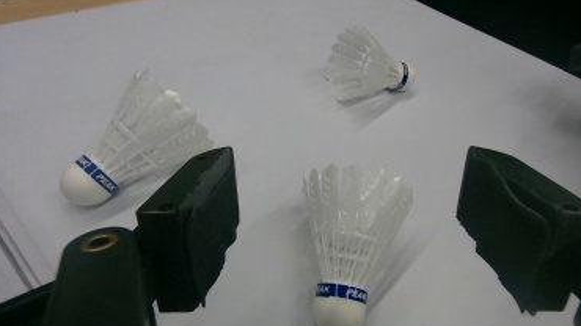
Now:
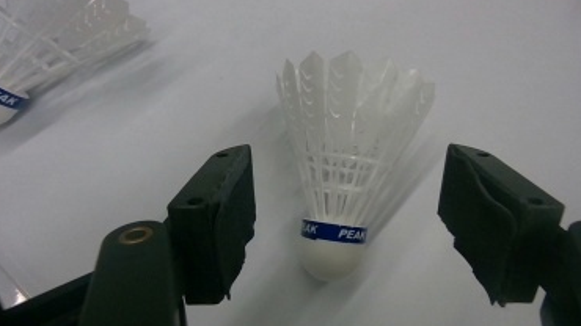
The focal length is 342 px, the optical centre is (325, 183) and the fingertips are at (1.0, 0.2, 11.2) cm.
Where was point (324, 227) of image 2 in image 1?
[335, 287]
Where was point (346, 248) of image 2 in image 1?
[352, 304]
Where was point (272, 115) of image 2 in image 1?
[294, 211]
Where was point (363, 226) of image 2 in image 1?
[365, 289]
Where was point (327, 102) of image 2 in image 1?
[340, 195]
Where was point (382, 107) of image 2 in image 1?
[378, 201]
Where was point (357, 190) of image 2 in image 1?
[360, 260]
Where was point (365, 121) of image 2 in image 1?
[366, 209]
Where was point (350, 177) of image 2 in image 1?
[355, 250]
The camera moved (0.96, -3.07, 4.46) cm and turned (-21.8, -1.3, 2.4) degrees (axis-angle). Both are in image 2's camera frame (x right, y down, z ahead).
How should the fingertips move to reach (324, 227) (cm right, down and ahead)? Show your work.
Match in image 1: (335, 287)
Lens distortion: small
Without the rotation = (335, 287) rotated by (21.8, 1.3, -2.4) degrees = (344, 153)
Parallax in y = 153 - 227 = -74 px
Pixels from centre = 153 - 183 = -30 px
Depth = (focal length · move down - pixels from centre · move ahead) / parallax = (342 · (-3.07) - (-30) · 4.46) / (-74) = (-1049.94 - (-133.8)) / (-74) = -916.14 / (-74) = 12.4 cm
Right of the camera = (x - centre x) · depth / focal length = (324 - 325) · 12.4 / 342 = 0.0 cm
Down from the camera = (y - centre y) · depth / focal length = (227 - 183) · 12.4 / 342 = 1.6 cm
Offset = (right, down, depth) - fingertips = (0.0, 1.6, 12.4) - (1.0, 0.2, 11.2) = (-1.0, 1.4, 1.2) cm
Between the fingers? maybe
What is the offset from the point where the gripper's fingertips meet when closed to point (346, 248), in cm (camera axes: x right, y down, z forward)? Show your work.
Match in image 1: (352, 304)
Lens distortion: small
Without the rotation = (352, 304) rotated by (21.8, 1.3, -2.4) degrees = (360, 168)
Parallax in y = 168 - 248 = -80 px
Pixels from centre = 168 - 183 = -15 px
Depth = (focal length · move down - pixels from centre · move ahead) / parallax = (342 · (-3.07) - (-15) · 4.46) / (-80) = (-1049.94 - (-66.9)) / (-80) = -983.04 / (-80) = 12.3 cm
Right of the camera = (x - centre x) · depth / focal length = (346 - 325) · 12.3 / 342 = 0.8 cm
Down from the camera = (y - centre y) · depth / focal length = (248 - 183) · 12.3 / 342 = 2.3 cm
Offset = (right, down, depth) - fingertips = (0.8, 2.3, 12.3) - (1.0, 0.2, 11.2) = (-0.2, 2.1, 1.1) cm
Between the fingers? no
